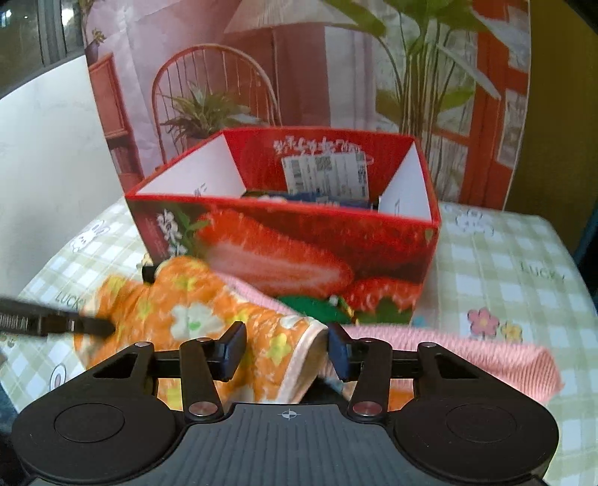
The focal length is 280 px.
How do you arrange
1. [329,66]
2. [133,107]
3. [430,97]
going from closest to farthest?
1. [430,97]
2. [329,66]
3. [133,107]

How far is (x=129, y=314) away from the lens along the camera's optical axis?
0.16 m

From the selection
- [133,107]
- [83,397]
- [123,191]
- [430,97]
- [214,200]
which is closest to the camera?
[83,397]

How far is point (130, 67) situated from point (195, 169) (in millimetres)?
586

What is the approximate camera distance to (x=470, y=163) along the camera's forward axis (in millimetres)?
422

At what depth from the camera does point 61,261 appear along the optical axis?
0.41m

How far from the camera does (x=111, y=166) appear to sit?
91.1 cm

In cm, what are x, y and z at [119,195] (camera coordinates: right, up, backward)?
(-71.1, 27.8, -100.0)

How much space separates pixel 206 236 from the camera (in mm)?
254

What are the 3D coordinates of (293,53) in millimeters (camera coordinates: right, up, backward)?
(12, 406, -434)

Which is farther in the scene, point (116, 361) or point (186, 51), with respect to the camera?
point (186, 51)

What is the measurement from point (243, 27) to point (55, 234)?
3.579 feet

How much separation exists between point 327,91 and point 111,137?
2.552 feet

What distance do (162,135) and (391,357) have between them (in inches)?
33.20

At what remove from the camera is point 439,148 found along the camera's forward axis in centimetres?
43.7

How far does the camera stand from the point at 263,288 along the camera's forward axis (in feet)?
0.89

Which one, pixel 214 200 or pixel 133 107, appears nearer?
pixel 214 200

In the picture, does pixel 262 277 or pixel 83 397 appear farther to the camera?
pixel 262 277

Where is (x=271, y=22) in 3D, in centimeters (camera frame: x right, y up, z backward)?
(-3.1, 47.1, -39.7)

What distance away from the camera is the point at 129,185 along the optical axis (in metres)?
0.91

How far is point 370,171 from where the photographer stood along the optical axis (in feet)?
1.24

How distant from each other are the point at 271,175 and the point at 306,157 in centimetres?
7.0

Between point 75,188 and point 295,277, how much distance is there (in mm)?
1149
